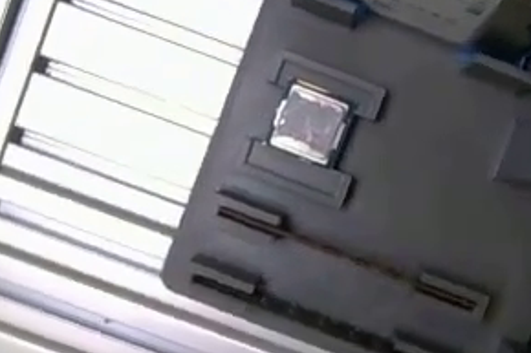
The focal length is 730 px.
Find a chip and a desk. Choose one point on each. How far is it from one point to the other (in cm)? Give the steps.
Chip: pixel (306, 127), depth ≈ 35.9 cm
Desk: pixel (99, 110), depth ≈ 37.7 cm
Difference across the image ≈ 10.9 cm
Depth difference = 37.7 - 35.9 = 1.8 cm
Straight-line distance = √(difference across the image² + depth difference²) = √(10.9² + 1.8²) = 11.0 cm
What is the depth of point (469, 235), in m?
0.373
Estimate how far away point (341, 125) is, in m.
0.360
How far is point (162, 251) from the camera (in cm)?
38.2
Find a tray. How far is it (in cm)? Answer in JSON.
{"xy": [482, 229], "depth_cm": 37.3}
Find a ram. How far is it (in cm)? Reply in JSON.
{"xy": [376, 266], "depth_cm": 37.1}
